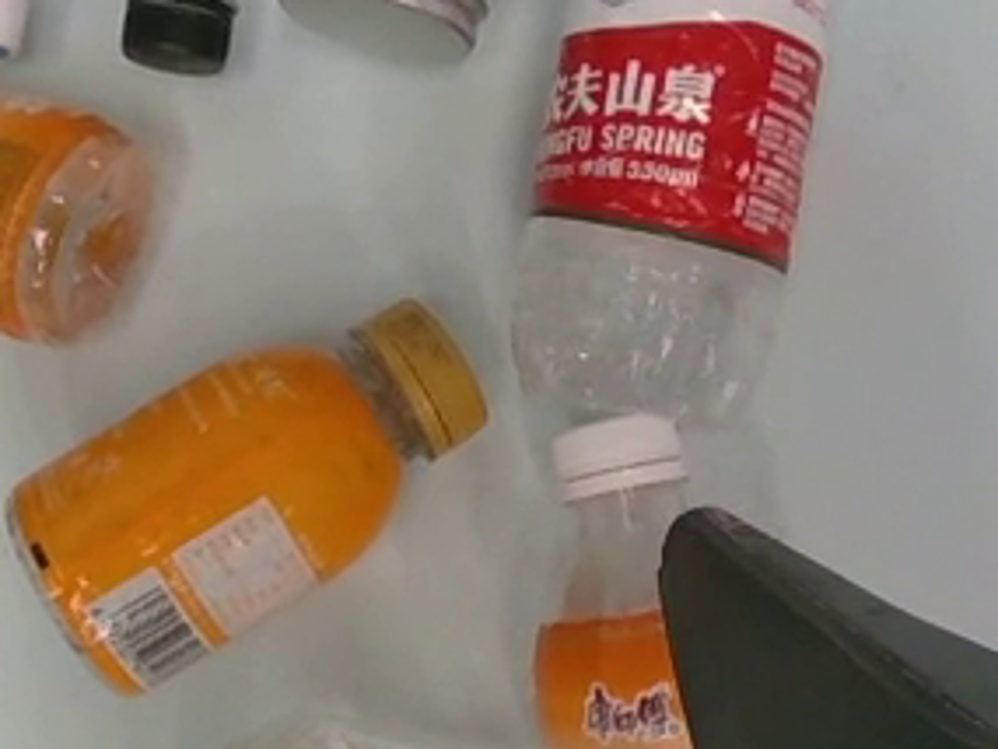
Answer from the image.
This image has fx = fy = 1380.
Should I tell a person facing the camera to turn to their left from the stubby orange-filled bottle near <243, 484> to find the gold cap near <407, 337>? yes
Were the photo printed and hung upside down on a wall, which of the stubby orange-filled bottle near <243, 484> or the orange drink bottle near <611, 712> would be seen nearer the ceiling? the orange drink bottle
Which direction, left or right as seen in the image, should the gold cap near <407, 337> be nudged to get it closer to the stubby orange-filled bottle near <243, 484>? left
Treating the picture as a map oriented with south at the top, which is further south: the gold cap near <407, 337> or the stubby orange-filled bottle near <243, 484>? the gold cap
